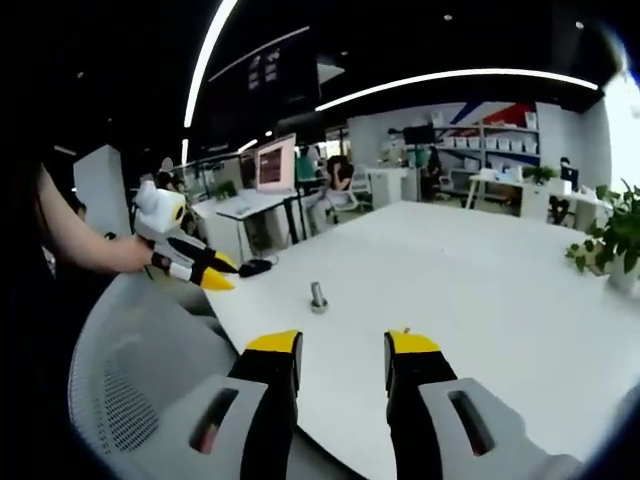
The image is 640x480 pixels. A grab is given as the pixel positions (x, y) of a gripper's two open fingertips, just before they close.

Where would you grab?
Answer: [[305, 300], [329, 293]]

